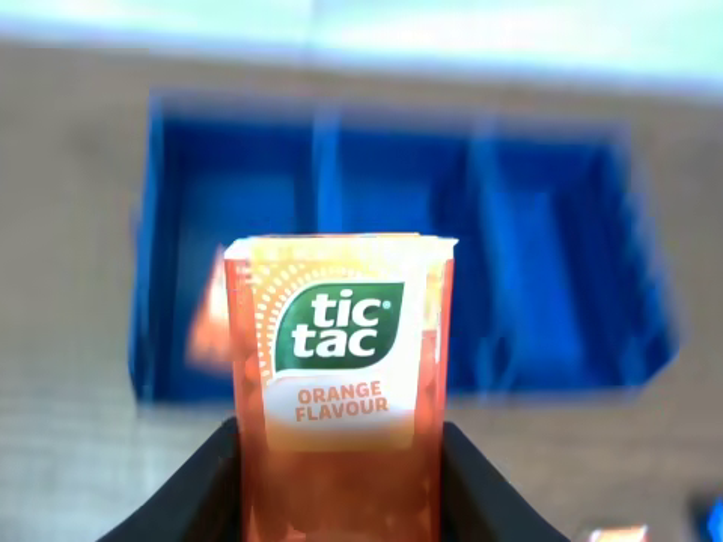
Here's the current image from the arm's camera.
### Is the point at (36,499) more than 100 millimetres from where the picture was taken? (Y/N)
Y.

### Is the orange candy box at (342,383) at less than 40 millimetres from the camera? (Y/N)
N.

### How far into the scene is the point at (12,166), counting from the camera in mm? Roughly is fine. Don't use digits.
Three hundred twelve millimetres.

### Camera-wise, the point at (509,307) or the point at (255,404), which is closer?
The point at (255,404).

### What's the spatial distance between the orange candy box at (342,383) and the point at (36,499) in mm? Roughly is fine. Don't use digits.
Two hundred sixty-nine millimetres.

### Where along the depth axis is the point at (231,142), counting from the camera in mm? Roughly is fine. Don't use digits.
Two hundred ninety-seven millimetres.

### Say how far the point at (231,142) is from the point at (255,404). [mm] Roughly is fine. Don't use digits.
Two hundred fifty-two millimetres.

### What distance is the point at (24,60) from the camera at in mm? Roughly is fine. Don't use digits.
Three hundred forty millimetres.

